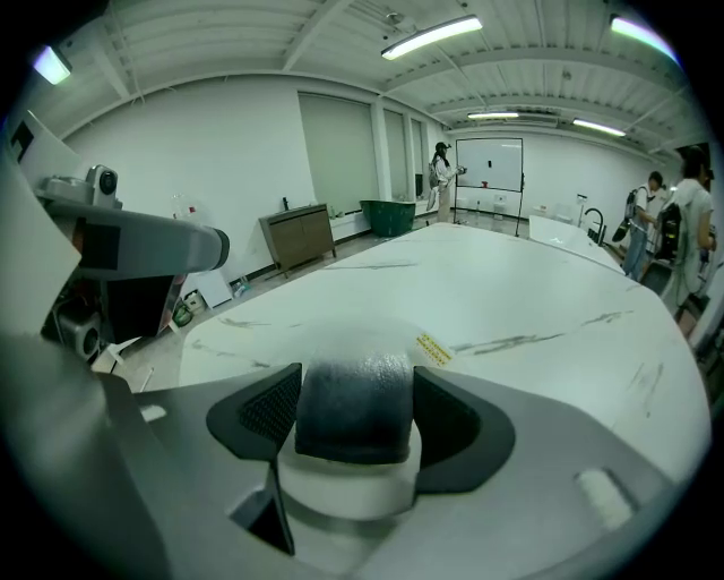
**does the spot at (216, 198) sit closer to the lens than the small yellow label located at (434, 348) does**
no

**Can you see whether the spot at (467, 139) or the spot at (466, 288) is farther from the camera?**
spot at (467, 139)

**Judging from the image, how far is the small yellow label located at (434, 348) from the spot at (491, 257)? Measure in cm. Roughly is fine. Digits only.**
26

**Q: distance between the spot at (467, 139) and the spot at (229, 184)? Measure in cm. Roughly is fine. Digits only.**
379

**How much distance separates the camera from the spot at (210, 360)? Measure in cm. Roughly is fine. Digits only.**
15

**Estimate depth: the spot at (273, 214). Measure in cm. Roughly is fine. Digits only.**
185

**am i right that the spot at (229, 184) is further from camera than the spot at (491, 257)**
yes

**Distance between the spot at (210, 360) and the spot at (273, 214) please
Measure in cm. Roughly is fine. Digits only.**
212

